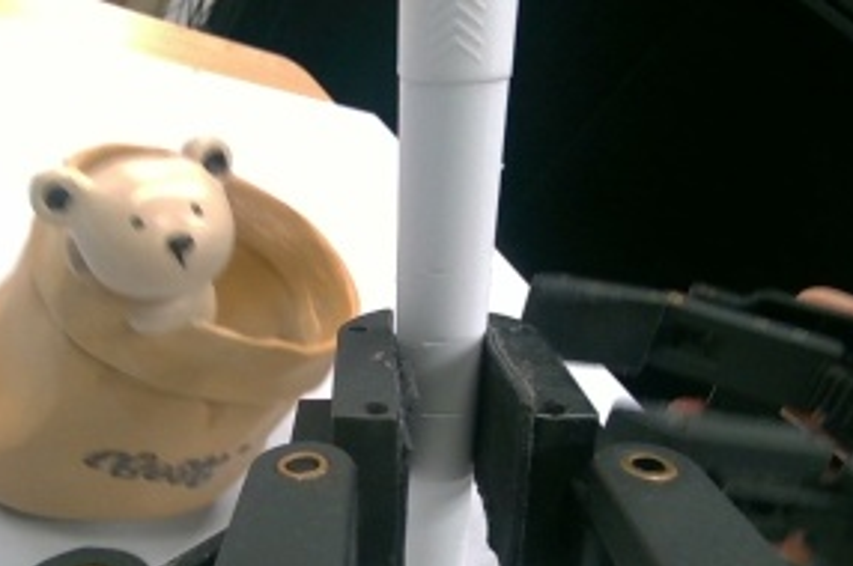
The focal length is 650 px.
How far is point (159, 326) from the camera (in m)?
0.125
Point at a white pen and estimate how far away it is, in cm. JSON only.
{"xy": [457, 34], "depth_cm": 8.1}
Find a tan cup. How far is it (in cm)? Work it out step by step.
Pixel: (114, 421)
Edges: (16, 271), (267, 436)
Apparent size = sqrt((267 - 16)^2 + (436 - 271)^2) = 300 px
Actual size ≈ 7.0 cm
Depth = focal length * actual size / apparent size = 650 * 7.0 / 300 = 15.2 cm
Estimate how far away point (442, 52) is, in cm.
8.2
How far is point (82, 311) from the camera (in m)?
0.126
